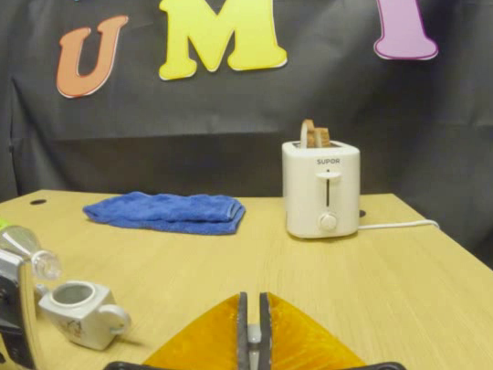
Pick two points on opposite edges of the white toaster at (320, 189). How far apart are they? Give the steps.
Real size ≈ 12.7 cm
Opposite edges: (283, 189), (359, 189)
Size in pixels = 359 − 283 = 76 px
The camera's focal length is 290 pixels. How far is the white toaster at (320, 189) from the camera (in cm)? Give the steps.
Distance = focal length × real size ÷ size in pixels = 290 × 12.7 ÷ 76 = 48.5 cm
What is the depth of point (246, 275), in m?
0.368
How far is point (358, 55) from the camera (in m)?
0.602
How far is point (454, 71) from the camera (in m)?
0.541
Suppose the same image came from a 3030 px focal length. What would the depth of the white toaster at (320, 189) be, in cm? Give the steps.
Distance = focal length × real size ÷ size in pixels = 3030 × 12.7 ÷ 76 = 506.3 cm
